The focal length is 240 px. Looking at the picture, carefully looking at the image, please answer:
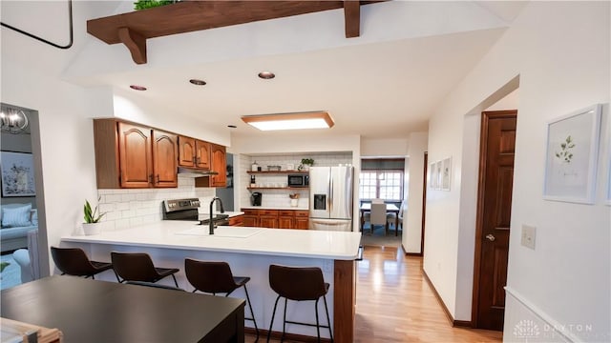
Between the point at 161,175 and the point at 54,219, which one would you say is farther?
the point at 161,175

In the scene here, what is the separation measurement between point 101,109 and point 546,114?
345cm

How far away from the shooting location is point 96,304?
96 centimetres

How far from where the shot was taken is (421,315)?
253 cm

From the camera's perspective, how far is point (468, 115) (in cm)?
215

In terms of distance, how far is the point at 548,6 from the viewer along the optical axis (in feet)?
3.75

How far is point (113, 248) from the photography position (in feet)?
8.00

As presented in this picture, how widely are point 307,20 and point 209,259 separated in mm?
2147

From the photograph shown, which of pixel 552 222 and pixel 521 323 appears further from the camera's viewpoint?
pixel 521 323

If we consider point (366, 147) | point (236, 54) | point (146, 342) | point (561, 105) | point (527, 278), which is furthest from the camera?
point (366, 147)

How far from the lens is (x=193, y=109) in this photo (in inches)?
120

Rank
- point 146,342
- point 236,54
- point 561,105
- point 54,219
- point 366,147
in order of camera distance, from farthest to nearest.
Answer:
point 366,147 → point 54,219 → point 236,54 → point 561,105 → point 146,342

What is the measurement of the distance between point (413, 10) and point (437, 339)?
265 centimetres

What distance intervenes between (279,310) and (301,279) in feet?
2.42

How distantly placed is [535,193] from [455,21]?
106cm

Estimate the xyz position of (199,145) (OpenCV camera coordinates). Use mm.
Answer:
(-1651, -407, 3730)

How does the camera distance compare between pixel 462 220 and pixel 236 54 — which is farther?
pixel 462 220

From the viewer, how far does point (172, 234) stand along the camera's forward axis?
2445 millimetres

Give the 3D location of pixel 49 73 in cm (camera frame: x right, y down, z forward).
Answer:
(-227, -87, 213)

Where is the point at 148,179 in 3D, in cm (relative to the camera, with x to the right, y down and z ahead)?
(-185, 10, 283)

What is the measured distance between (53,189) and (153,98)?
1232mm

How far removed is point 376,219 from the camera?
20.5ft

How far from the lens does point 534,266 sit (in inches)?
47.5
